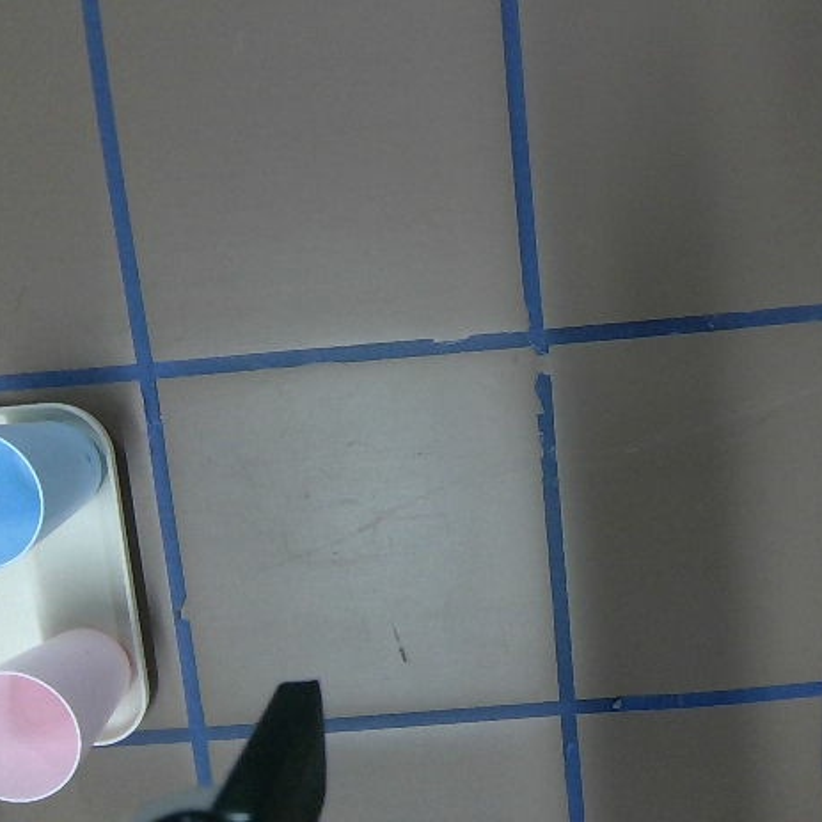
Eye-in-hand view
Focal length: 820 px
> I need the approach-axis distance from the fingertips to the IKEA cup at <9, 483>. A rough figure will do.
12 in
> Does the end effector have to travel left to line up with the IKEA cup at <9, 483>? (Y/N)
Y
